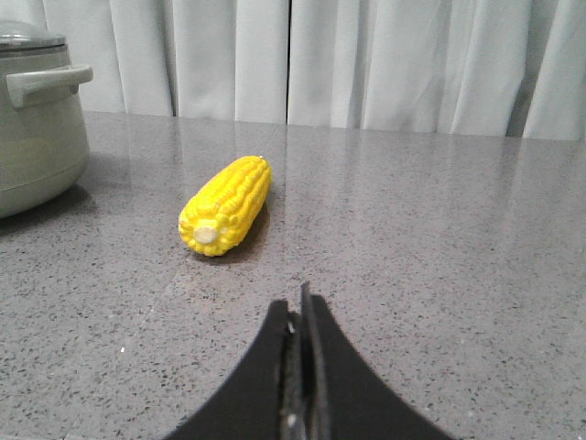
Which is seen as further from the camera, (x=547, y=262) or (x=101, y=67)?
(x=101, y=67)

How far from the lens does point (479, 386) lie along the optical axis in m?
0.23

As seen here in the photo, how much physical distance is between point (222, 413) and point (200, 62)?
749mm

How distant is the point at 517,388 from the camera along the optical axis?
230 mm

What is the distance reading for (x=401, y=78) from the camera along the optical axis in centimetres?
71.8

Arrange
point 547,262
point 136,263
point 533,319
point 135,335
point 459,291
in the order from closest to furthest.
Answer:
1. point 135,335
2. point 533,319
3. point 459,291
4. point 136,263
5. point 547,262

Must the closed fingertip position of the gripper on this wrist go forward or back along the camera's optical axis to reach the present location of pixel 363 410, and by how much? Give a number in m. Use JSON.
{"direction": "back", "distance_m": 0.049}

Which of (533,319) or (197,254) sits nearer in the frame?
(533,319)

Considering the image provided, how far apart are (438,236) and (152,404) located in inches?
10.64

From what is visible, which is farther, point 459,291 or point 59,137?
point 59,137

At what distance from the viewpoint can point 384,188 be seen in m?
0.50

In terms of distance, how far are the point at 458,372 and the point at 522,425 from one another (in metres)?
0.04

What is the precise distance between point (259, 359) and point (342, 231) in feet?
1.03

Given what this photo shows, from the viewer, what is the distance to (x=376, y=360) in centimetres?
24.5

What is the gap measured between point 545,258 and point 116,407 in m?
0.32

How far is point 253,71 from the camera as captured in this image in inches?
29.30

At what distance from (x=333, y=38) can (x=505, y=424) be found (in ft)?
2.04

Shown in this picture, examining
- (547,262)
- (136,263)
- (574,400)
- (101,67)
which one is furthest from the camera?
(101,67)

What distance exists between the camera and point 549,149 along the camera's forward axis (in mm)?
675

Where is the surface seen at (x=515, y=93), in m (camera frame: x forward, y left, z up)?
(0.706, -0.351, 0.179)

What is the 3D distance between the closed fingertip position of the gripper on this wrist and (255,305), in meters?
0.17

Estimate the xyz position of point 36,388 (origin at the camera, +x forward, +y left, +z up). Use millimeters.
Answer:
(220, 123, -86)

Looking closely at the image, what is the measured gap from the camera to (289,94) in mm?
755

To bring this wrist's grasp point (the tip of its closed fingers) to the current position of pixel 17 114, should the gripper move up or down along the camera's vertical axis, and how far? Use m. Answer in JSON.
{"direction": "up", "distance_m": 0.105}

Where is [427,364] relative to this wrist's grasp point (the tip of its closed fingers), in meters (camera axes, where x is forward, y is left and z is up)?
(0.127, -0.071, -0.051)

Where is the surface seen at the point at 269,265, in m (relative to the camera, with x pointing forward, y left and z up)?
(0.335, 0.015, -0.042)

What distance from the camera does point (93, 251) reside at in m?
0.34
